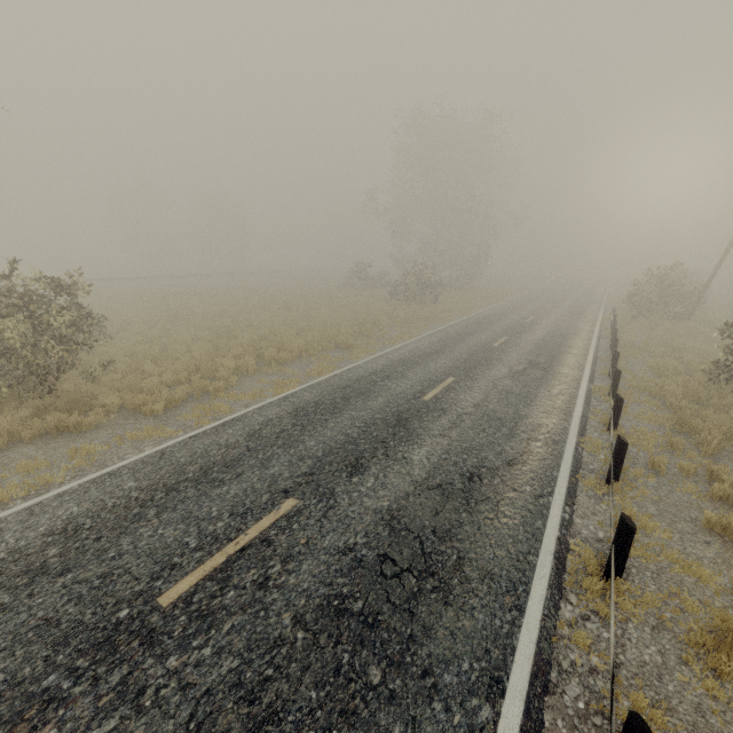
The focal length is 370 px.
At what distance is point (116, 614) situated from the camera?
13.4 ft

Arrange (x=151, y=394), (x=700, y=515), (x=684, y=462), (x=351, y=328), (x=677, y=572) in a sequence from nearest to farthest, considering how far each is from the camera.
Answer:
1. (x=677, y=572)
2. (x=700, y=515)
3. (x=684, y=462)
4. (x=151, y=394)
5. (x=351, y=328)

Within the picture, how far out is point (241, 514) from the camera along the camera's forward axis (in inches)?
222

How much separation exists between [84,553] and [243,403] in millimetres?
5612

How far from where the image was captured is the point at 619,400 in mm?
8758

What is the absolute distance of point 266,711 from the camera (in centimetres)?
329

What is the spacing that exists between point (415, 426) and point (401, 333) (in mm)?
10888

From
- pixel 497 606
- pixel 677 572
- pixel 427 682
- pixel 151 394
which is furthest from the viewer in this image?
pixel 151 394

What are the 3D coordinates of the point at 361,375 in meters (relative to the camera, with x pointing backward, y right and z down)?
(-12.23, -0.17, 0.29)

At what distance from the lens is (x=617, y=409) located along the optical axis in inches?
347

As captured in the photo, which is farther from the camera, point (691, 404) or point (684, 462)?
point (691, 404)

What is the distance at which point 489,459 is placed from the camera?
7.39 meters

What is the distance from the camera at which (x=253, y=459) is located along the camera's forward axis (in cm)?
714

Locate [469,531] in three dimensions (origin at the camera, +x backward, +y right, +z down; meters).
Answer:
(-5.50, 1.54, 2.48)

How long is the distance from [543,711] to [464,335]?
15848 mm

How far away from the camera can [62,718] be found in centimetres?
318

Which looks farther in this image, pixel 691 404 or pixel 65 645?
pixel 691 404

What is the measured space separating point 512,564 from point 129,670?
453 cm

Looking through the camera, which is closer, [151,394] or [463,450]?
[463,450]

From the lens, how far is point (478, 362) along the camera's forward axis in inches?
538

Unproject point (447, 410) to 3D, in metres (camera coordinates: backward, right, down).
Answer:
(-9.51, 2.09, 1.14)

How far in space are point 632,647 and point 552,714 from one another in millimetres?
1399
